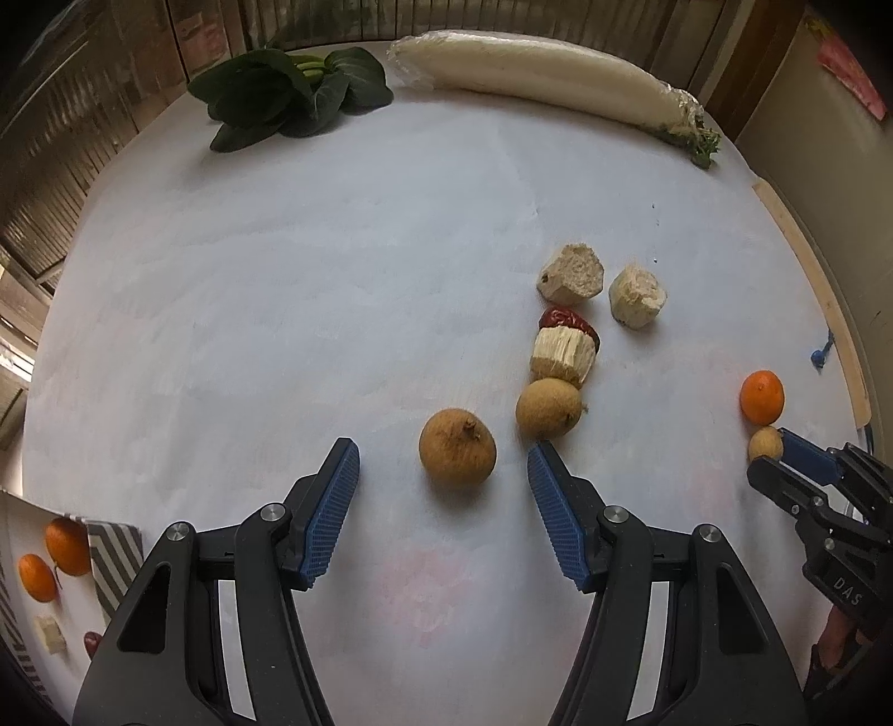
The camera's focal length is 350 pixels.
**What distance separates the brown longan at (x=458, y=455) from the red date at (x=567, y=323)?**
My estimate is 71 mm.

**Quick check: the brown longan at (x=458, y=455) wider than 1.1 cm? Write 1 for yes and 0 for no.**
1

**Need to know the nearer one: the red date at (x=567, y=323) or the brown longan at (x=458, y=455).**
The brown longan is closer to the camera.

